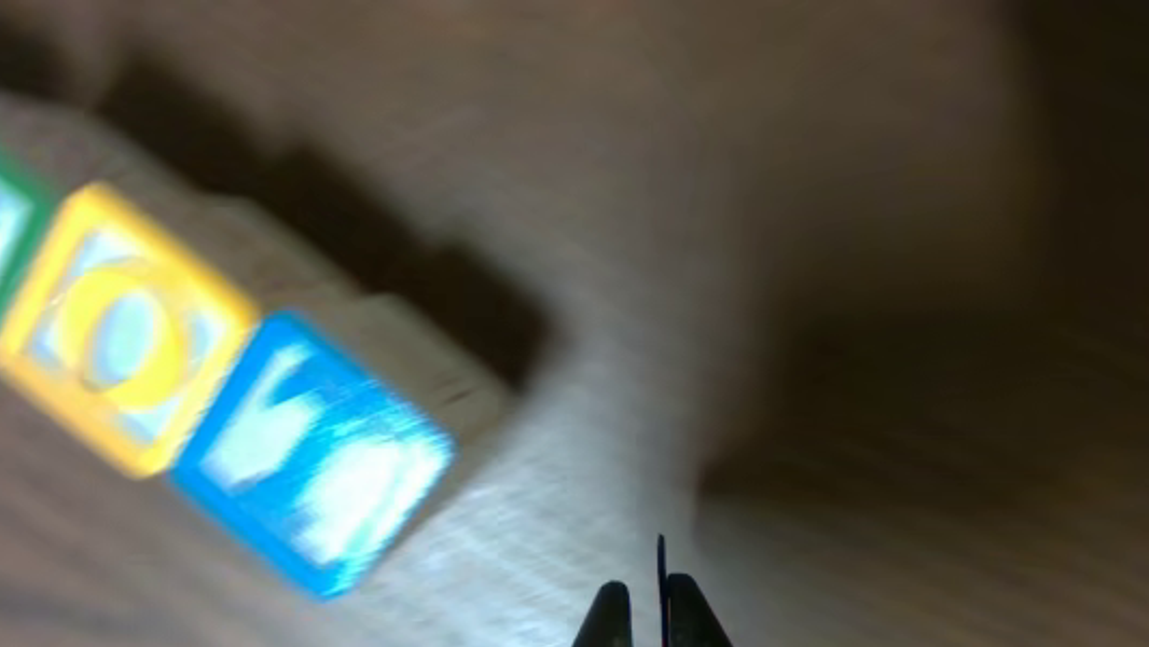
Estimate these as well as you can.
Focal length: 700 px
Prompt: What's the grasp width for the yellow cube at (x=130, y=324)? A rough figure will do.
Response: approximately 30 millimetres

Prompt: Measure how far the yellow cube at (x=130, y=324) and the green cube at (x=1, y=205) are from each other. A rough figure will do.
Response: approximately 23 millimetres

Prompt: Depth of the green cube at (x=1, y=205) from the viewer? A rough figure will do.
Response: approximately 92 millimetres

